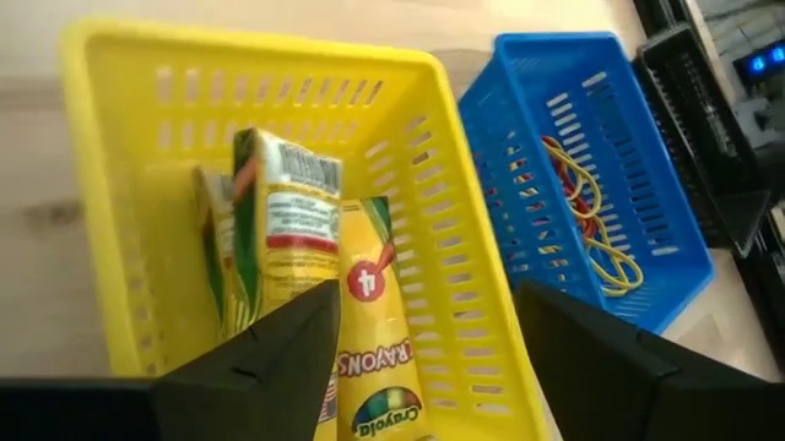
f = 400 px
[request] If the blue basket near [577, 110] were pushed sideways toward the image's middle, would it go right or left?
[reply] left
[request] Sweeping sideways from the photo's centre, which direction gets you to the edge without ever passing the blue basket near [577, 110], right or left?
[reply] left
